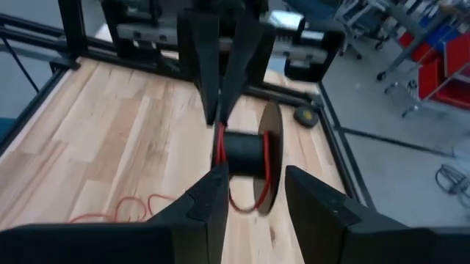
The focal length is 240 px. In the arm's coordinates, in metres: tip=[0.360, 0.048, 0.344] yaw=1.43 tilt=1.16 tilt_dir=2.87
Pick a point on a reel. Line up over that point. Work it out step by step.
Reel: pixel (246, 155)
Where the gripper would land: below the image
Gap right in the image ≈ -0.002 m
Gap up in the image ≈ 0.019 m
Image right, in the arm's axes = (cos(yaw), sin(yaw)) = (cos(1.43), sin(1.43)) = (0.140, 0.990)
Image up, in the arm's axes = (-sin(yaw), cos(yaw)) = (-0.990, 0.140)
Move = gap right * image right + gap up * image up = -0.002 * (0.140, 0.990) + 0.019 * (-0.990, 0.140) = (-0.019, 0.001) m
Target = tip + move = (0.360, 0.048) + (-0.019, 0.001) = (0.341, 0.049) m
Distance to move = sqrt((-0.019)^2 + 0.001^2) = 0.019 m
Lined up already (within 0.02 m)? 0.019 < 0.02, so yes
